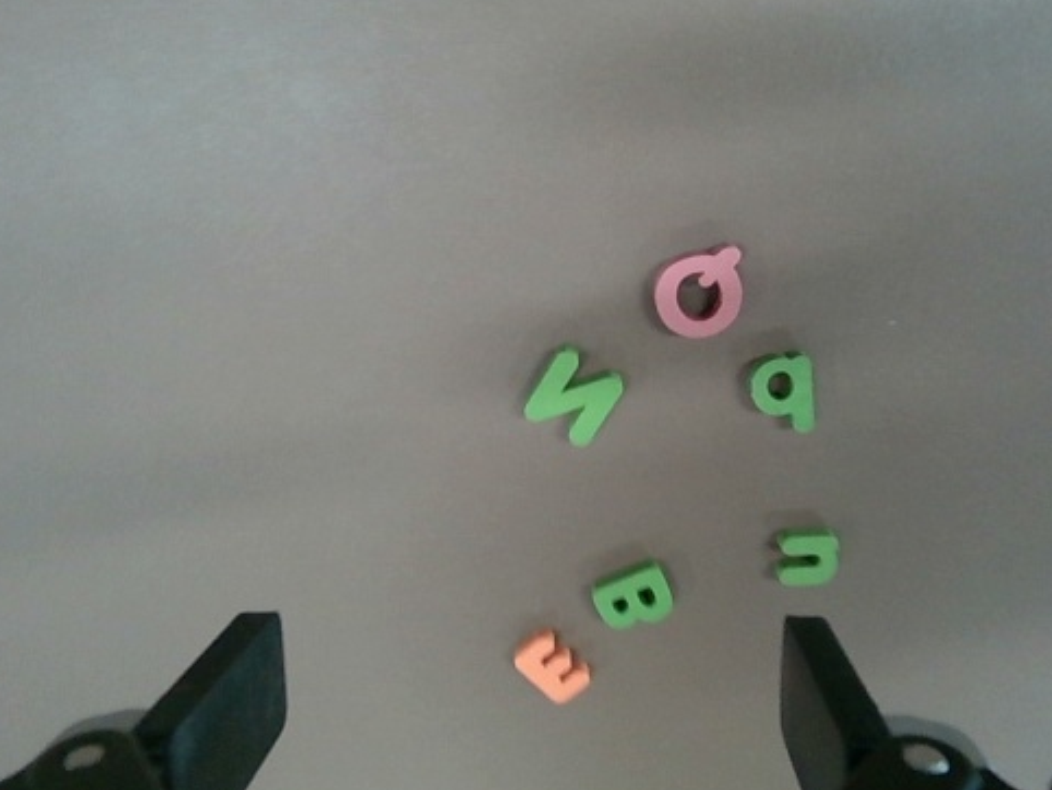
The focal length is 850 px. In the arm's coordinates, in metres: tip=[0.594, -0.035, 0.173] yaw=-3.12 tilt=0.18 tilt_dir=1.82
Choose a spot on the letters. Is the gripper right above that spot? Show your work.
Letters: pixel (577, 396)
Where the gripper would land: (540, 389)
Gap right in the image ~ 0.014 m
Gap up in the image ~ -0.004 m
Image right, in the arm's axes = (cos(yaw), sin(yaw)) = (cos(-3.12), sin(-3.12)) = (-1.000, -0.022)
Image up, in the arm's axes = (-sin(yaw), cos(yaw)) = (0.022, -1.000)
Move = gap right * image right + gap up * image up = 0.014 * (-1.000, -0.022) + (-0.004) * (0.022, -1.000) = (-0.014, 0.004) m
New position = tip + move = (0.594, -0.035) + (-0.014, 0.004) = (0.580, -0.031) m
Length of the move = sqrt((-0.014)**2 + 0.004**2) = 0.015 m
Lined up (within 0.02 m)? 0.015 < 0.02, so yes
